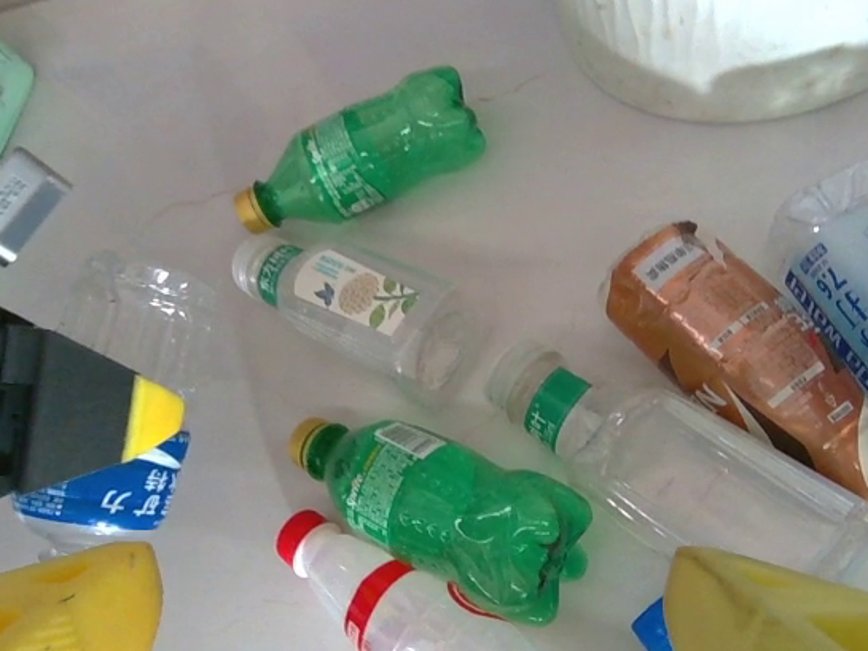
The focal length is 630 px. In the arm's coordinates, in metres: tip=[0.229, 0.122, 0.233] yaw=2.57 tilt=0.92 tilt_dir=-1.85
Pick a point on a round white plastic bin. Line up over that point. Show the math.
Round white plastic bin: at (727, 42)
Where the gripper would land: (579, 602)
Gap right in the image ≈ 0.097 m
Gap up in the image ≈ 0.234 m
Image right, in the arm's axes = (cos(yaw), sin(yaw)) = (cos(2.57), sin(2.57)) = (-0.841, 0.541)
Image up, in the arm's axes = (-sin(yaw), cos(yaw)) = (-0.541, -0.841)
Move = gap right × image right + gap up × image up = 0.097 × (-0.841, 0.541) + 0.234 × (-0.541, -0.841) = (-0.208, -0.144) m
Target = tip + move = (0.229, 0.122) + (-0.208, -0.144) = (0.021, -0.022) m
Distance to move = √((-0.208)² + (-0.144)²) = 0.253 m
Lined up before the move (within 0.02 m)? 0.253 ≥ 0.02, so no
